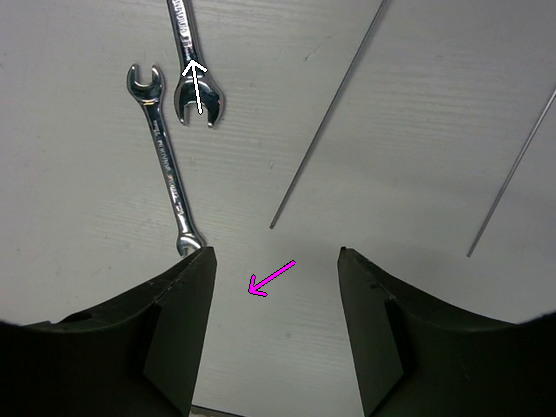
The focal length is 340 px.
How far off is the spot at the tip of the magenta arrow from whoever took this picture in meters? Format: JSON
{"value_m": 0.252}
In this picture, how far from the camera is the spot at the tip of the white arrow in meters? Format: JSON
{"value_m": 0.206}
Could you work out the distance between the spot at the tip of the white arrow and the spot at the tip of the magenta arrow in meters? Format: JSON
{"value_m": 0.160}
